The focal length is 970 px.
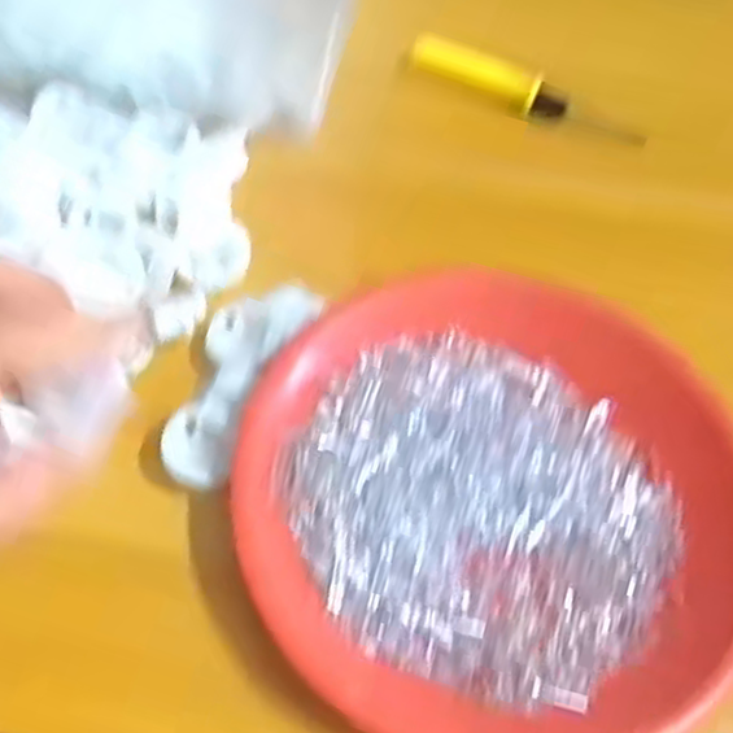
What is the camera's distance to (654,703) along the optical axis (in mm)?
333

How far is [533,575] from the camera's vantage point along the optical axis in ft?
1.199

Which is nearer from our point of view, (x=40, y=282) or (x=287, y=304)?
(x=40, y=282)

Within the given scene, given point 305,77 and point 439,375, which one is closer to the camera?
point 439,375

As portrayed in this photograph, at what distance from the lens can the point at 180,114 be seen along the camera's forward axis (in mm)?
455

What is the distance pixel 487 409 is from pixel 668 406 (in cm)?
7.2

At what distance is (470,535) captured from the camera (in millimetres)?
365

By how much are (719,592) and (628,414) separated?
79 millimetres

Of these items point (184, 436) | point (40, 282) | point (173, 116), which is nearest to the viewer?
point (40, 282)

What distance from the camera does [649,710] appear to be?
1.086 feet

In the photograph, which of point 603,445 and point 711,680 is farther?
point 603,445

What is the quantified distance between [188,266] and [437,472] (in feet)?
0.467

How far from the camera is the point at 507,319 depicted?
425 mm

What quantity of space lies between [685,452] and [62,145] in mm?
299

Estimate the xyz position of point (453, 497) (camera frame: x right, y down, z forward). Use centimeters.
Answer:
(3.2, 4.9, 36.8)

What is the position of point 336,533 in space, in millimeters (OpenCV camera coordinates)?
(-11, 61, 354)

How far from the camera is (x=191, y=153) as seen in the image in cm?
44.8

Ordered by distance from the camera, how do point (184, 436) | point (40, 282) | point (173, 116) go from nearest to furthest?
point (40, 282)
point (184, 436)
point (173, 116)

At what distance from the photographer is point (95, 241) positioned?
0.415 meters

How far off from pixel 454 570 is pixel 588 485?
6.3cm

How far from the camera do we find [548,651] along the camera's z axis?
35.0cm

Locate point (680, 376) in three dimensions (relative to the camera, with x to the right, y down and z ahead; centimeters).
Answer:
(12.3, 0.4, 39.4)

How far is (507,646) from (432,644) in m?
0.027
